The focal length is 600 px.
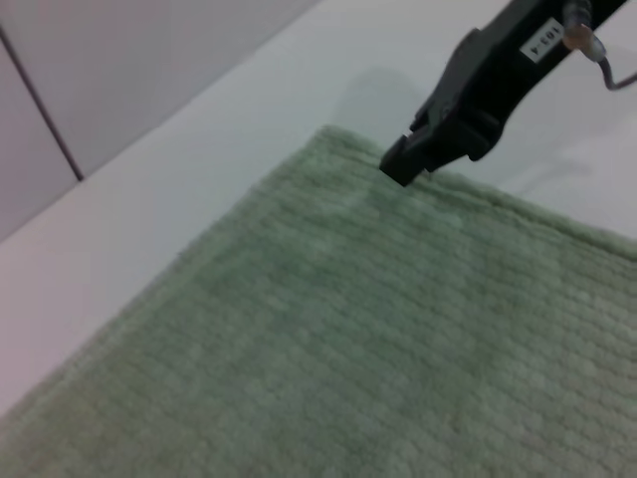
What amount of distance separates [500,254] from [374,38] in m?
0.229

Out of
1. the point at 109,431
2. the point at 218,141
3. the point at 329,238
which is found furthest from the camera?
the point at 218,141

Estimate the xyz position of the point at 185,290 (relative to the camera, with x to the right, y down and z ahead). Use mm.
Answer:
(-70, 27, 335)

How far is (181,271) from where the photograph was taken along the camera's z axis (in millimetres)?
345

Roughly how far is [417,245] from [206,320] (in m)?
0.122

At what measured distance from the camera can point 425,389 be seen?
284mm

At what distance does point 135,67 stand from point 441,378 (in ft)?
0.926

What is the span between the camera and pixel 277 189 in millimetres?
377

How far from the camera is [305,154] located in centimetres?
39.4

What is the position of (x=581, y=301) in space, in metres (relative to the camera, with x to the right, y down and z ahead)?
(0.135, 0.030, 0.306)

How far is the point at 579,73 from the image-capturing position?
16.66 inches

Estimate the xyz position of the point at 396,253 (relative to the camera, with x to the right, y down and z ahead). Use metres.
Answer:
(0.047, 0.006, 0.336)

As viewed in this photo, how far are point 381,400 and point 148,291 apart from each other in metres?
0.143

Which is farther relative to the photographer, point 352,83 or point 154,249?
point 352,83

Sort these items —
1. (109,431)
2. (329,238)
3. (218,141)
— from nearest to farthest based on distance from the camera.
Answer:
(109,431), (329,238), (218,141)

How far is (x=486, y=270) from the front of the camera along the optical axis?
1.059 feet

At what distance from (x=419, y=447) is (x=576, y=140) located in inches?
8.85

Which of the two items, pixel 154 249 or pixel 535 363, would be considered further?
pixel 154 249

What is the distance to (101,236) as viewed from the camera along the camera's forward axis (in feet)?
1.231

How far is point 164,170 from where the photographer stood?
16.07 inches

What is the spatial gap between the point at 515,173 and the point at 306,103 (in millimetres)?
155

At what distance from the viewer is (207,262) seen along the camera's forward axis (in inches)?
13.63
